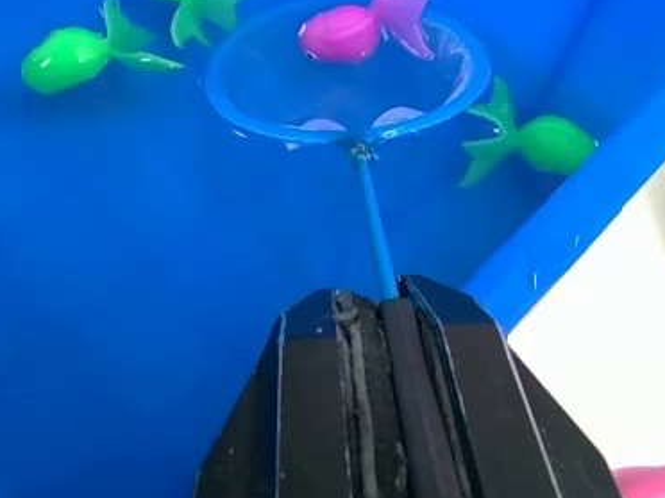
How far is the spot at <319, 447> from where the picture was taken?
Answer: Close to 6.0 centimeters.
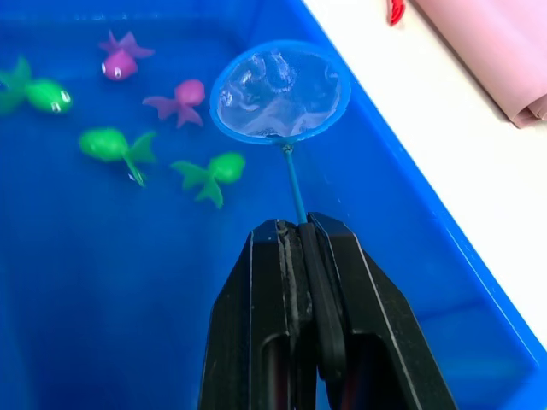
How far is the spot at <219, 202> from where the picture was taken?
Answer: Close to 18.7 centimeters.
